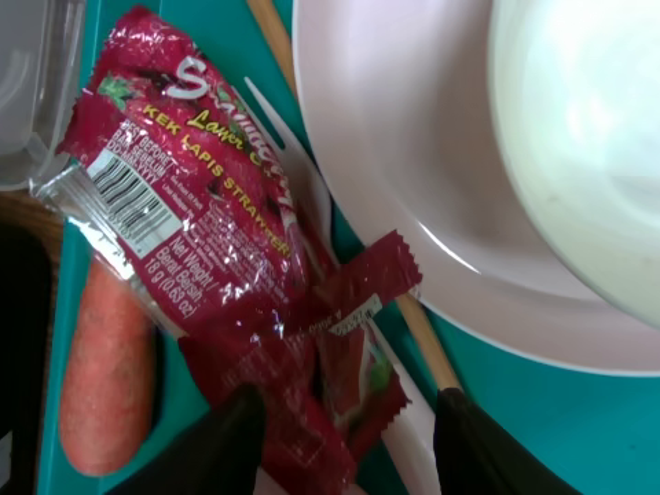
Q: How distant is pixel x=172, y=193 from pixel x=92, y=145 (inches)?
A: Roughly 1.2 in.
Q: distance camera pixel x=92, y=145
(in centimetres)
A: Roughly 13.6 cm.
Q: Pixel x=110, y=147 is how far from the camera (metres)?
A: Roughly 0.135 m.
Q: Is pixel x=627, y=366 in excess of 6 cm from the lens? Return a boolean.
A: True
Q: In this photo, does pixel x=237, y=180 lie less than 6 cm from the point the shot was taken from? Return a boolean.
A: False
